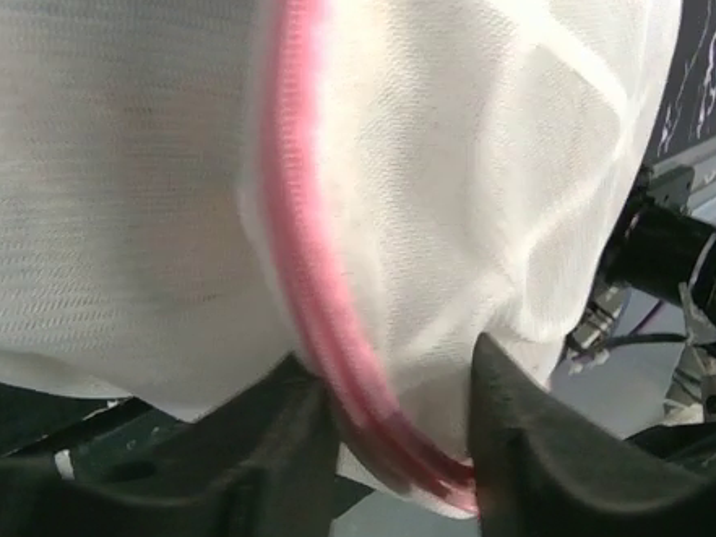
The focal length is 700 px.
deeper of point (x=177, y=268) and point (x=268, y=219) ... point (x=177, y=268)
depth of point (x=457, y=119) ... 0.125 metres
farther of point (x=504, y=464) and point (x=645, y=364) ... point (x=645, y=364)
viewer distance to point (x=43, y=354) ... 0.140 metres
